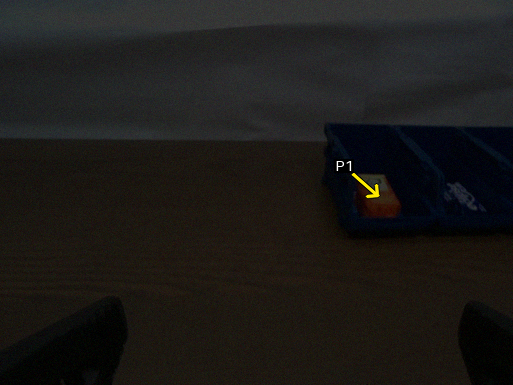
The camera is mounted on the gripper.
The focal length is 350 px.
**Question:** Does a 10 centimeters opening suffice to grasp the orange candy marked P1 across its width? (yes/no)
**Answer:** Yes

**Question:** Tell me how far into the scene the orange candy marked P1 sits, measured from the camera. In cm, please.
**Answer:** 39.8 centimeters

